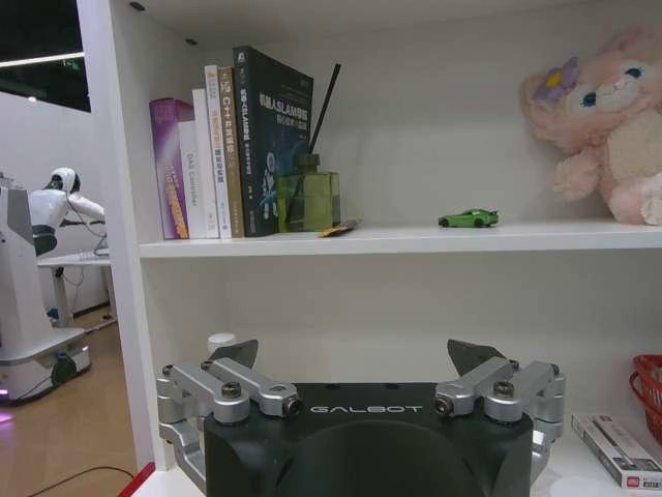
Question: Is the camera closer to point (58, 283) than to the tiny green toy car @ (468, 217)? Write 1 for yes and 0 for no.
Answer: 0

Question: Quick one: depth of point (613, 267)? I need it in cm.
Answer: 66.4

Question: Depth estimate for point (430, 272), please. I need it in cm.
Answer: 72.5

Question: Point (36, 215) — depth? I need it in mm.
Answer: 2576

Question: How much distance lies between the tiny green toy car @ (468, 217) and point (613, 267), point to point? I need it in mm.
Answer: 303

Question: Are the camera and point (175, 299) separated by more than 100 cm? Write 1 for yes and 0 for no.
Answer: 0

